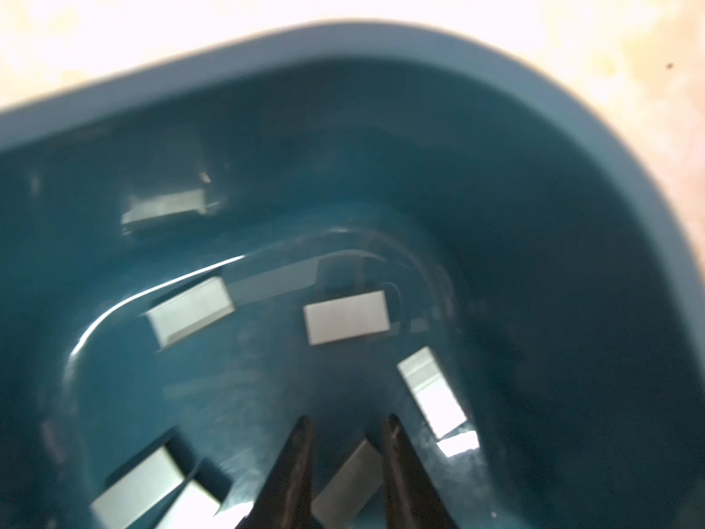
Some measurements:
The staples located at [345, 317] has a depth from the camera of 10 centimeters.
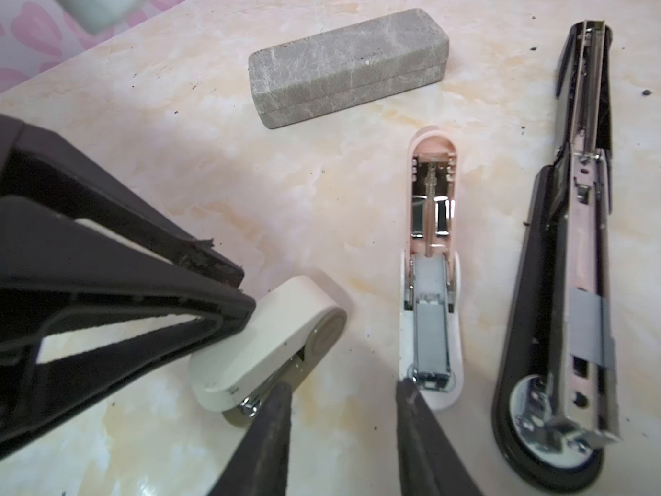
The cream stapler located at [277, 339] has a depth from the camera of 13 centimeters.
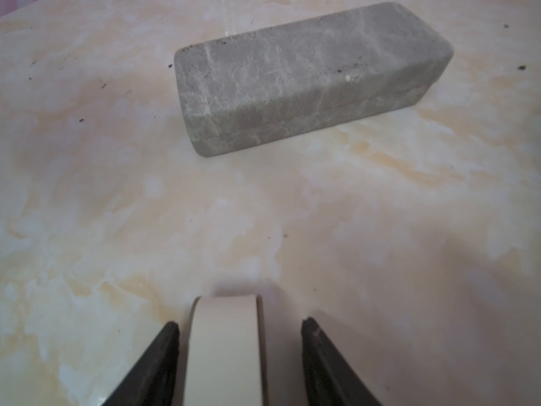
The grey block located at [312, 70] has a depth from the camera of 13 centimeters.
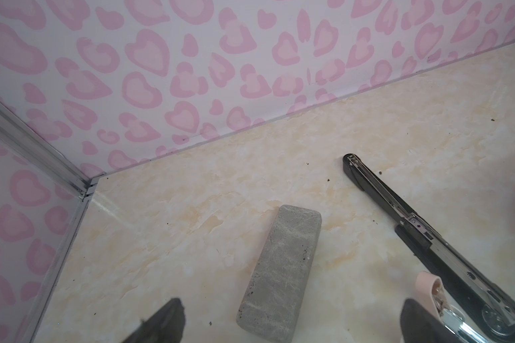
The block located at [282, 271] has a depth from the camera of 28 centimeters.
